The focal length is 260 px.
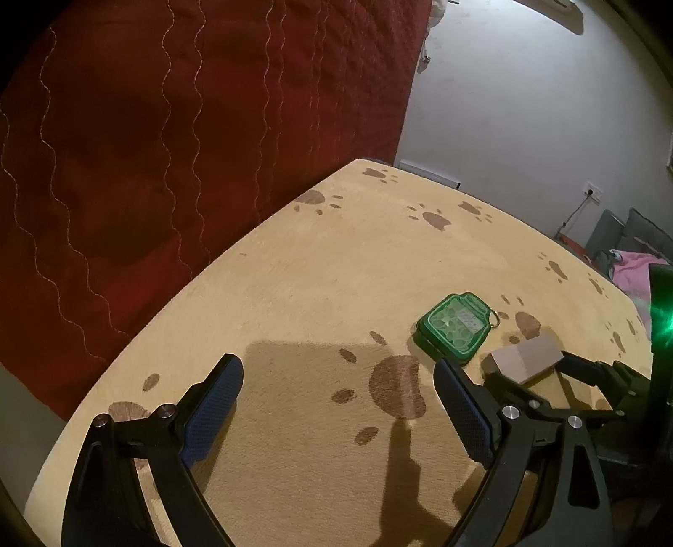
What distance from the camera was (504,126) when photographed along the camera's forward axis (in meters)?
1.077

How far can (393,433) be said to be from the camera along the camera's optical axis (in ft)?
0.396

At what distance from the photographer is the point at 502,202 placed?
135.5 centimetres

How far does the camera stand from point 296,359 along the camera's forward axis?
0.146 meters

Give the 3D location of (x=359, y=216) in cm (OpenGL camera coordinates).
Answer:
(2.5, 7.6, -27.8)

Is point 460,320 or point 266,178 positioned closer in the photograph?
point 460,320

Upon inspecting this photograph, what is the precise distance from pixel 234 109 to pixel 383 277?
0.593 feet

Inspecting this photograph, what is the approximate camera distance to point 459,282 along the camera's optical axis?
223mm

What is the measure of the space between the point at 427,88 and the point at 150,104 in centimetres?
161.8

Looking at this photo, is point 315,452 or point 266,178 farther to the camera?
point 266,178

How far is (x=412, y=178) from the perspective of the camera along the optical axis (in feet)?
1.353

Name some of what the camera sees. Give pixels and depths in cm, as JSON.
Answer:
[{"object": "red quilt", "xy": [168, 126], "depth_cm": 10.9}]

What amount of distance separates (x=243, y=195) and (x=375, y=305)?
0.152 meters

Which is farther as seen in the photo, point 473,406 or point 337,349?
point 337,349

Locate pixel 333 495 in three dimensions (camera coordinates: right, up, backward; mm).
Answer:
(-2, -98, -93)

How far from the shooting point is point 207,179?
0.167 metres

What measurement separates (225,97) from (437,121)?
60.82 inches

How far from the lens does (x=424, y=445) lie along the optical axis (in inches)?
4.59
